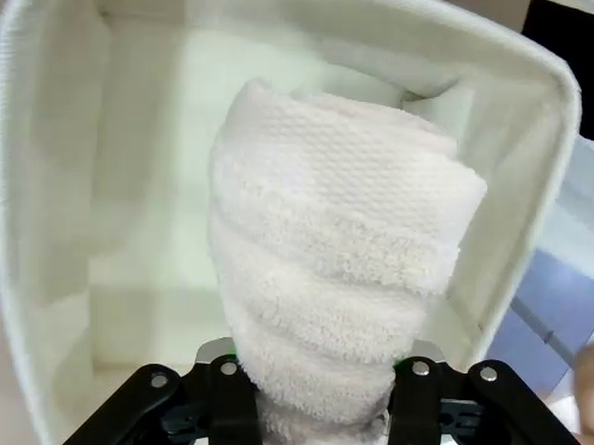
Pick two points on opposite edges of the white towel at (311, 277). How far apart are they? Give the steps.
Physical size ≈ 6.1 cm
Endpoints: (210, 238), (423, 321)
Size in pixels = √((423 − 210)² + (321 − 238)²) = 229 px
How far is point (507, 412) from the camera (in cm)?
9.2
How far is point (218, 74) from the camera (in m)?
0.225
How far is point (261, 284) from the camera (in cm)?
10.6
